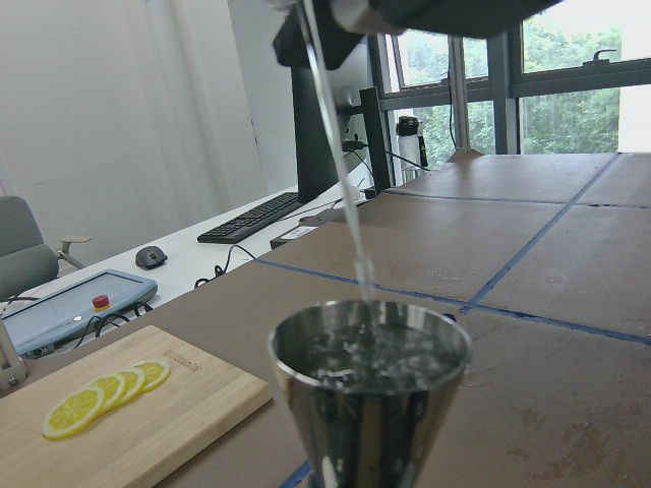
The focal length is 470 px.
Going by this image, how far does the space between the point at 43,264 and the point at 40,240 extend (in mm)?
129

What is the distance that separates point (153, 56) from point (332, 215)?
1.933 m

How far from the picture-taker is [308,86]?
94.5 cm

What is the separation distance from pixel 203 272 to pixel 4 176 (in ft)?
5.426

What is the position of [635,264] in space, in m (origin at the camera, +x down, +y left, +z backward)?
(0.023, -0.383, -0.584)

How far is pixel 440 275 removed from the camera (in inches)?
25.38

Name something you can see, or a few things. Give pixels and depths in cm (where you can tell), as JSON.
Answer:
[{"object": "thin stream", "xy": [345, 185]}, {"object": "jigger", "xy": [369, 377], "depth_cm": 18.0}]

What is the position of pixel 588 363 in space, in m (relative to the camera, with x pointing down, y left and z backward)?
(0.105, -0.236, -0.424)

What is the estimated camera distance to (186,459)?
1.269 ft

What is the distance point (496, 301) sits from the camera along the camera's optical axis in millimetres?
556

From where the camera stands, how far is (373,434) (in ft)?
0.514

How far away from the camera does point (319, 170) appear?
103.6 cm

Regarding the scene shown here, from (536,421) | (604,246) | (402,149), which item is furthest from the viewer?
(402,149)

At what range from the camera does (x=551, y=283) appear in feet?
1.883

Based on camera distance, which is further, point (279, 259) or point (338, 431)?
point (279, 259)

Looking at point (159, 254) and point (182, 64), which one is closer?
point (159, 254)

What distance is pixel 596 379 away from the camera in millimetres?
403

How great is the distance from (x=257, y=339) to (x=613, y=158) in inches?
37.48
